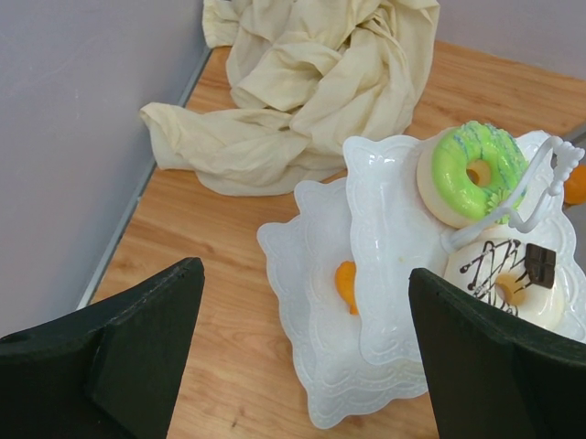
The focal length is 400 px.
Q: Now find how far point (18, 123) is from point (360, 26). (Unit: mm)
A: It's about 422 millimetres.
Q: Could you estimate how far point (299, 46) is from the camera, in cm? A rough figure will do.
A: Roughly 51 centimetres from the viewpoint.
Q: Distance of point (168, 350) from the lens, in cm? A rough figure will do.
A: Maybe 12 centimetres.
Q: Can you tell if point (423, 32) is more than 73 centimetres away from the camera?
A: No
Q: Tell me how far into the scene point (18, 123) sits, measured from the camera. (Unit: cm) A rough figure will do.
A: It's roughly 36 centimetres from the lens.
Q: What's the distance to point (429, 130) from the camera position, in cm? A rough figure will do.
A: About 58 centimetres.
